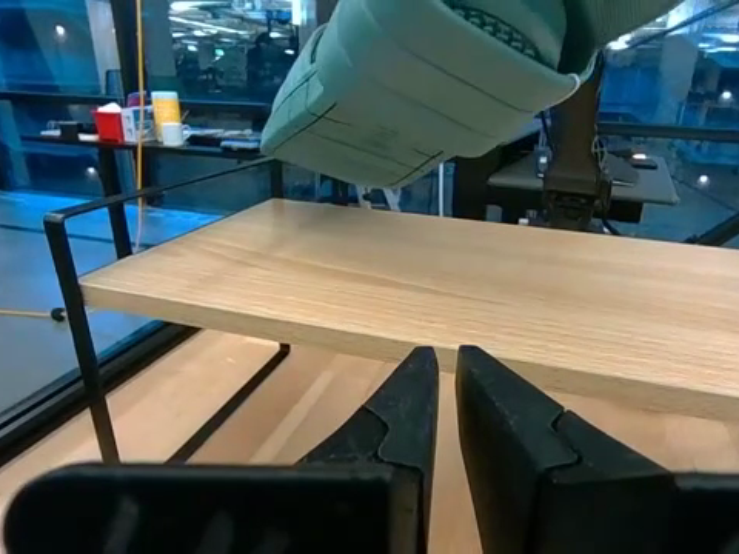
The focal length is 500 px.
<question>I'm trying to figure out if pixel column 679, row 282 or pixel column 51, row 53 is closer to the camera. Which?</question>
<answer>Pixel column 679, row 282, it seems.</answer>
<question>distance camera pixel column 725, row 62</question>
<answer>I'd say 2.846 m.</answer>
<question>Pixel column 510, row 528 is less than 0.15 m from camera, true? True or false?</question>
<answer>true</answer>
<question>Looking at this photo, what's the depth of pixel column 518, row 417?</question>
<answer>About 0.069 m.</answer>
